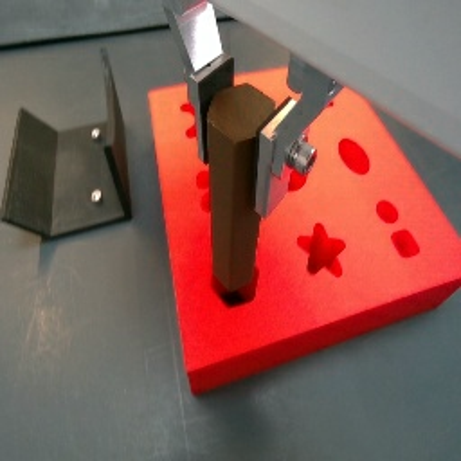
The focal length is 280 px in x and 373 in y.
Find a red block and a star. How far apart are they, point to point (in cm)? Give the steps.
Red block: at (361, 245), depth ~ 21.9 cm
Star: at (325, 253), depth ~ 23.0 cm
Gap across the image ~ 2.5 cm
Depth gap = 23.0 - 21.9 = 1.1 cm
Total distance = sqrt(gap across the image**2 + depth gap**2) = sqrt(2.5**2 + 1.1**2) = 2.7 cm
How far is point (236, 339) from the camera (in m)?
0.18
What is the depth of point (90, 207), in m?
0.28
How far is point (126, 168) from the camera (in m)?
0.31
